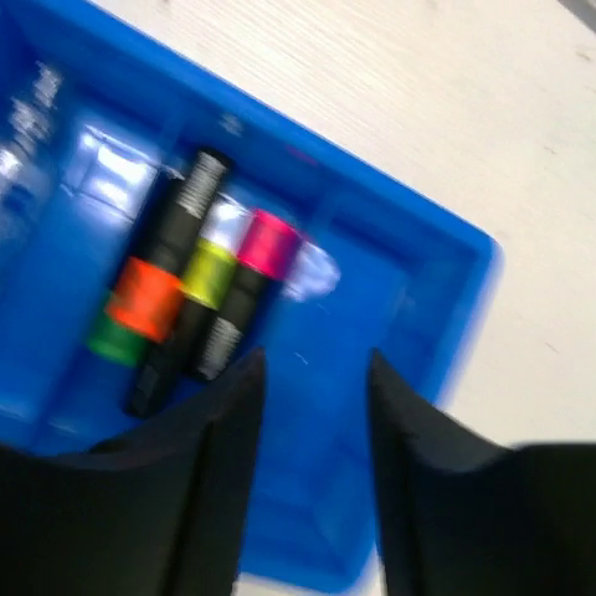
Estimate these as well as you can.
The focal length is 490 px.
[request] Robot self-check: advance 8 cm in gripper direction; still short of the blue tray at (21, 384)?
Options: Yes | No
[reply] No
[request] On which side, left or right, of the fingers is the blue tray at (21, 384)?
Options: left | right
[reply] left
